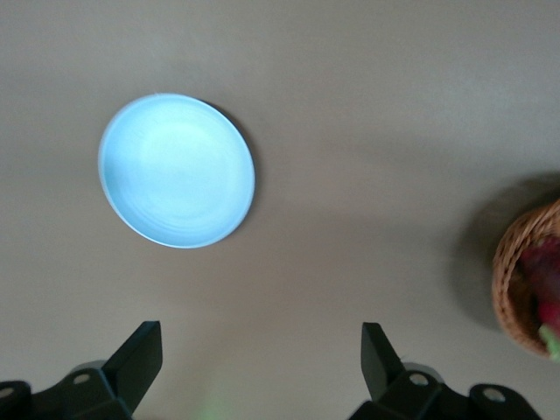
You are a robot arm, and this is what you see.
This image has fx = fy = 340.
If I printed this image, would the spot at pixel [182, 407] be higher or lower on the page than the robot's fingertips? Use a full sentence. In the image, the spot at pixel [182, 407] appears lower than the robot's fingertips.
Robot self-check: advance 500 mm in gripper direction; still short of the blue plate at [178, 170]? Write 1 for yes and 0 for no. 0
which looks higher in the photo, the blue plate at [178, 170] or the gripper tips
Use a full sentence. The blue plate at [178, 170] is higher in the photo.
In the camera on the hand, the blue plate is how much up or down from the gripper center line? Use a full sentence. For the arm to point straight at the blue plate, its up/down shift in the gripper's own frame is 95 mm up.
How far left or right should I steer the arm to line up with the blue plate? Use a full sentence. Taken left-right from the claw, the blue plate is located 129 mm to the left.
